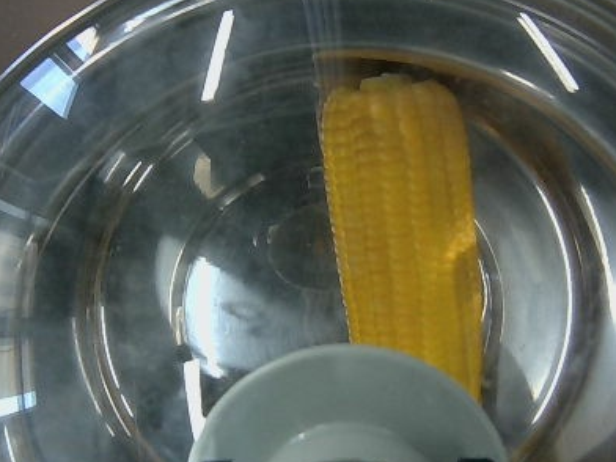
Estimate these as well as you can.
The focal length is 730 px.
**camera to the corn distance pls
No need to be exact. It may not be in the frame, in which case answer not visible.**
0.24 meters

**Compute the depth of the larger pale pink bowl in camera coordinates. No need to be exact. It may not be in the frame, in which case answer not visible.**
not visible

